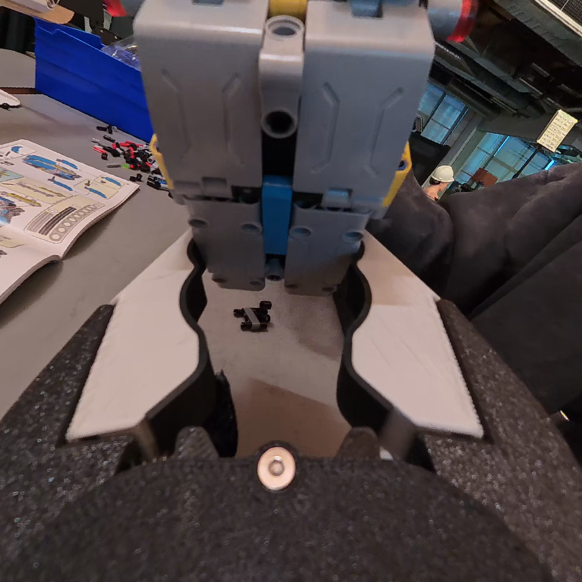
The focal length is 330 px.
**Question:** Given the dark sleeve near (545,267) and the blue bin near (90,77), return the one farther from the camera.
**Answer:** The blue bin.

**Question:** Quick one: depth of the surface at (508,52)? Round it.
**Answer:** 432 centimeters.

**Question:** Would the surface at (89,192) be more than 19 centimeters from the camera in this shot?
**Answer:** Yes.

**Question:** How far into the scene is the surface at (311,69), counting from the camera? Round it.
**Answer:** 6 centimeters.

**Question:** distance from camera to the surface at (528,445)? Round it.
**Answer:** 6 centimeters.

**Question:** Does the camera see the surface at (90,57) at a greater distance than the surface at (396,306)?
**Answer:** Yes.

